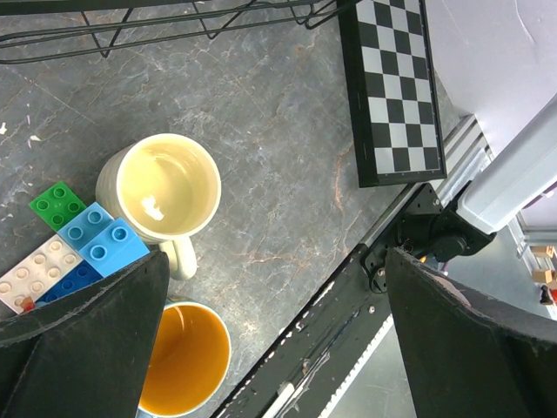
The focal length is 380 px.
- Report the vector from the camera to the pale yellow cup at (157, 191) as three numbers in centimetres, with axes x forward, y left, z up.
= (39.2, 12.7, 2.0)
